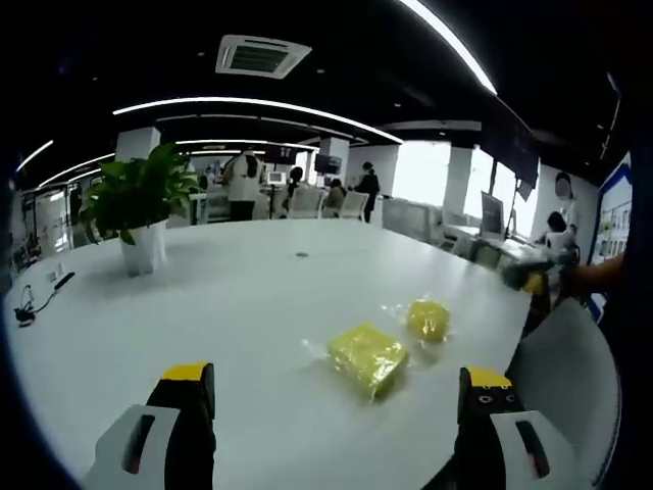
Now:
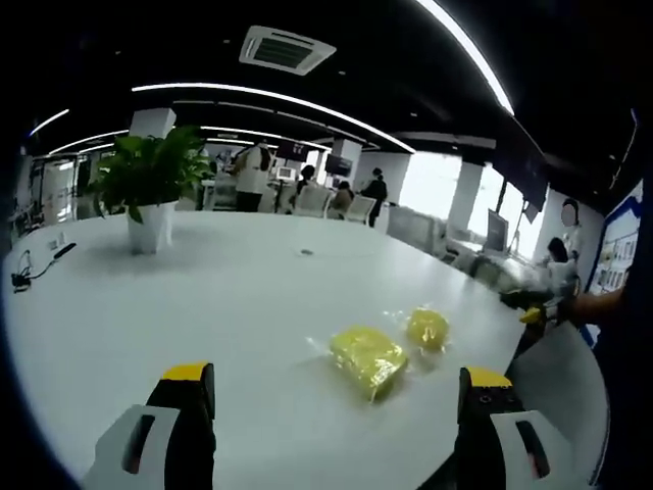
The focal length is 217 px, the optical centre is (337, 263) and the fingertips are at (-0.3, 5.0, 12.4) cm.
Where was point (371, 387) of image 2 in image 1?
[371, 386]
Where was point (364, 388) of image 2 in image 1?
[364, 387]
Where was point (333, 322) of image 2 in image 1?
[330, 321]
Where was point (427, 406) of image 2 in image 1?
[430, 400]
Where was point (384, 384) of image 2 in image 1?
[384, 382]
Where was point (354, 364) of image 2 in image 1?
[352, 363]
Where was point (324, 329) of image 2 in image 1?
[322, 329]
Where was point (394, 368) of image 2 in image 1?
[393, 364]
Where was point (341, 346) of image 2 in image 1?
[338, 347]
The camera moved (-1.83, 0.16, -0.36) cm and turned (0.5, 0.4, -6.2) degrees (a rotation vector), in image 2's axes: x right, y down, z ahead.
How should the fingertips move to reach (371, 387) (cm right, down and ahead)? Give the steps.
In image 1: (371, 386)
Lens distortion: too large to triangulate
Estimated depth ≈ 20.8 cm
Right of the camera ≈ 3.8 cm
Down from the camera ≈ 13.5 cm
Offset = (right, down, depth) − fingertips = (3.8, 13.5, 20.8) − (-0.3, 5.0, 12.4) = (4.1, 8.5, 8.4) cm
If I closed now, would that point be between the fingertips? no
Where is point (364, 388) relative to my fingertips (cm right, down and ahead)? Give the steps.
In image 1: (364, 387)
Lens distortion: too large to triangulate
Estimated depth ≈ 21.8 cm
Right of the camera ≈ 3.2 cm
Down from the camera ≈ 14.3 cm
Offset = (right, down, depth) − fingertips = (3.2, 14.3, 21.8) − (-0.3, 5.0, 12.4) = (3.5, 9.3, 9.4) cm
If I closed now, would that point be between the fingertips? no
